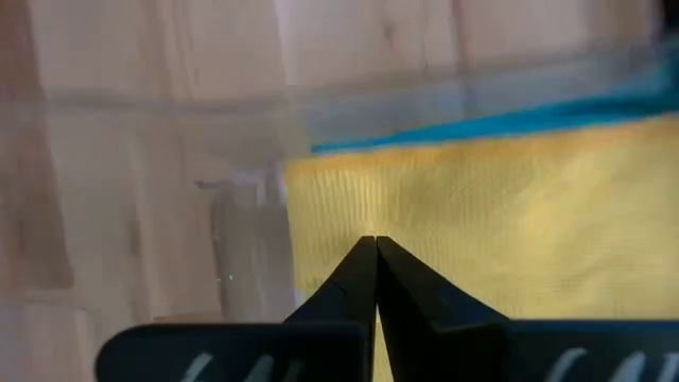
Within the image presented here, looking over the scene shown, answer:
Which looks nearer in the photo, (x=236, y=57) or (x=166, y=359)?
(x=166, y=359)

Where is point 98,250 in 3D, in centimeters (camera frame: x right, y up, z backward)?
(-13.4, -3.2, -18.8)

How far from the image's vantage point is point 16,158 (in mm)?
190

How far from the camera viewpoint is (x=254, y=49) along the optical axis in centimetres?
17.8

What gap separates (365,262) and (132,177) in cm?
15.9

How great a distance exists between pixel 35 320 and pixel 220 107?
160mm

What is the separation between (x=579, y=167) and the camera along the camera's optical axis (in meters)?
0.149

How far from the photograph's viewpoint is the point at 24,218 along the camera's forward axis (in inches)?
7.51

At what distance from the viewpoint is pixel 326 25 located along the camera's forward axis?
0.175 m

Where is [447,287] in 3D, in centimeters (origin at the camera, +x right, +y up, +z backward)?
(2.2, -1.9, -7.1)

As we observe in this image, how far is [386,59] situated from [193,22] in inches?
4.09

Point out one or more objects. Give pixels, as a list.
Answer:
- yellow towel (477, 213)

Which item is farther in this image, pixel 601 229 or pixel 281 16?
pixel 281 16

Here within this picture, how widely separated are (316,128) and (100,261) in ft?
0.460

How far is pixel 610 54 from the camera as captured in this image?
16.4cm

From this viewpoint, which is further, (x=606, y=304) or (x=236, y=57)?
(x=236, y=57)

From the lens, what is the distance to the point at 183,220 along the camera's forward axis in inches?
7.24

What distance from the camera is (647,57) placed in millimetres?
163
